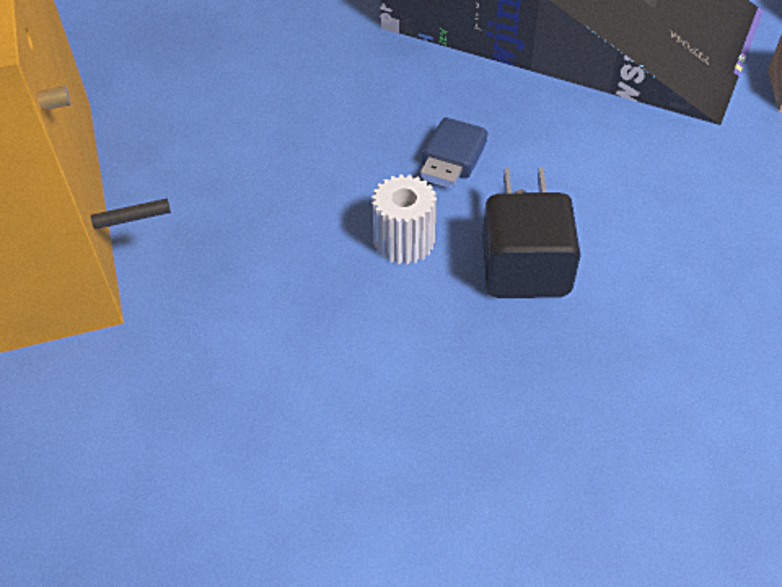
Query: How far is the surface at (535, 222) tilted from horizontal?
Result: 0°.
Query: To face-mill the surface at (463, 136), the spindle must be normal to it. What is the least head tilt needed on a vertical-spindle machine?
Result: 0°.
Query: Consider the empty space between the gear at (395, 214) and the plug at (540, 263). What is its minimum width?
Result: 1.8 cm.
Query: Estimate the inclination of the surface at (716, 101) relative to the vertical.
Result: 65°.
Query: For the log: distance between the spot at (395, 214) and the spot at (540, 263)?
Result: 5.4 cm.
